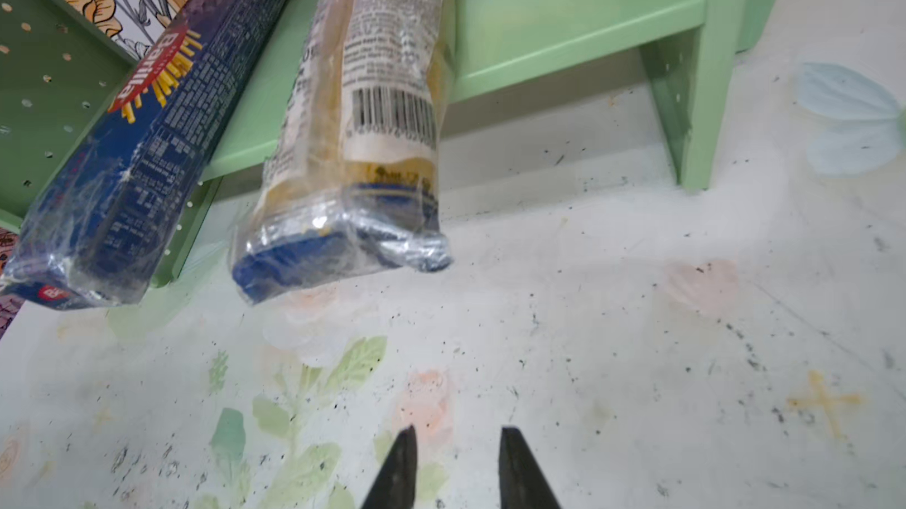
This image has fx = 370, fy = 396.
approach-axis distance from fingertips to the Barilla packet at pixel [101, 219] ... 0.096 metres
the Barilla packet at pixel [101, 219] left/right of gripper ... left
